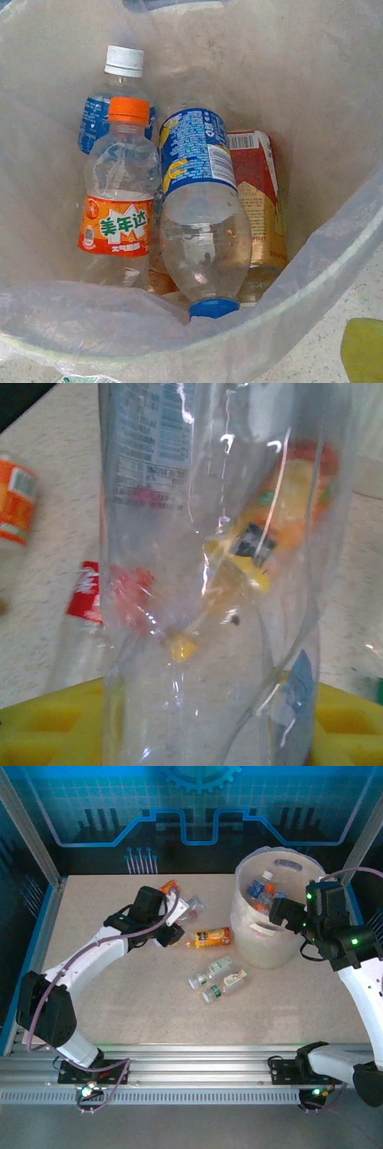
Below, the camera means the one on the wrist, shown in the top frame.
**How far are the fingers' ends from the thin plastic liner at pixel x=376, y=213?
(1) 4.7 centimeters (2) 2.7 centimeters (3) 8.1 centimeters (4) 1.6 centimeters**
(3) 8.1 centimeters

